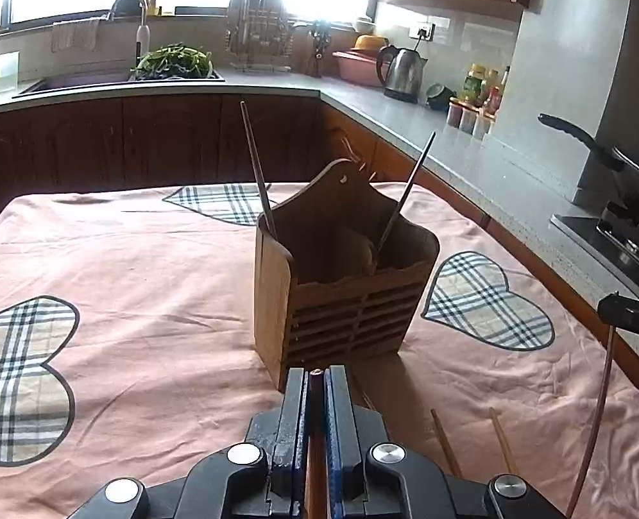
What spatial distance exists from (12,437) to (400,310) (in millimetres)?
373

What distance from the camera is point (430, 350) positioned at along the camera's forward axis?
0.420 metres

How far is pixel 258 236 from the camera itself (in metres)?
0.318

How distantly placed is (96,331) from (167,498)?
353 millimetres

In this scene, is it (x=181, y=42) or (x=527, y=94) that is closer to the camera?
(x=527, y=94)

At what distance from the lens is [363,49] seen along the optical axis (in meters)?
1.717

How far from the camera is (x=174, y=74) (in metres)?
1.337

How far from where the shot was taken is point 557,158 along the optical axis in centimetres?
86.1

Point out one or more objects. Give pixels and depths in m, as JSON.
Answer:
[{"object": "kettle", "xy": [401, 71], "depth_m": 1.488}, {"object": "pink-clothed table", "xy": [126, 306], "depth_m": 0.393}, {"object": "stove", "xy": [590, 241], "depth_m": 0.613}, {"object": "wooden utensil holder", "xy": [344, 294], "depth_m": 0.313}]

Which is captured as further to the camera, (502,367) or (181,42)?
(181,42)

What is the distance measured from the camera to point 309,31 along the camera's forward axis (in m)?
1.620

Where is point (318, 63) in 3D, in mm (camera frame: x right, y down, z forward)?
(-1, -914, 1687)

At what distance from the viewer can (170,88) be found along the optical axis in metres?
1.201

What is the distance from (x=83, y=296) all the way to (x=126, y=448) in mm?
205

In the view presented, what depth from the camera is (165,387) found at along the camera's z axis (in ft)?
1.039

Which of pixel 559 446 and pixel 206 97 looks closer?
pixel 559 446

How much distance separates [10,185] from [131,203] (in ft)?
3.333

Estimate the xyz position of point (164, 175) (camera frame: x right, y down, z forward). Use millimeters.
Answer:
(-574, -317, 1376)
